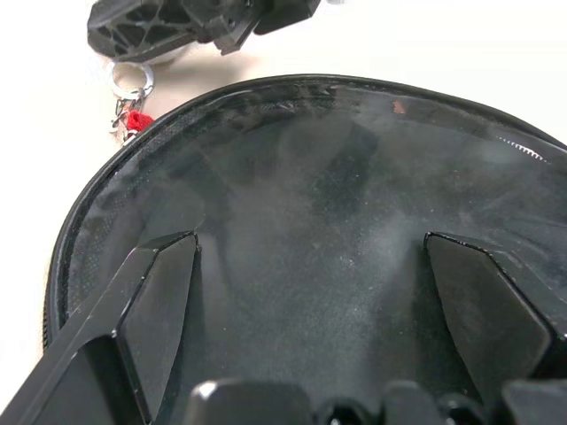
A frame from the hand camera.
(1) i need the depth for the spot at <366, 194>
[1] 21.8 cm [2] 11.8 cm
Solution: [2]
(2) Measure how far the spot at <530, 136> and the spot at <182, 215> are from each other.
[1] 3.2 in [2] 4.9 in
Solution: [2]
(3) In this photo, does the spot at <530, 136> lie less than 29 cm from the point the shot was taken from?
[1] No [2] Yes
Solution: [2]
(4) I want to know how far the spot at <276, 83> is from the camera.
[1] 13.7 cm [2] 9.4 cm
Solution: [1]
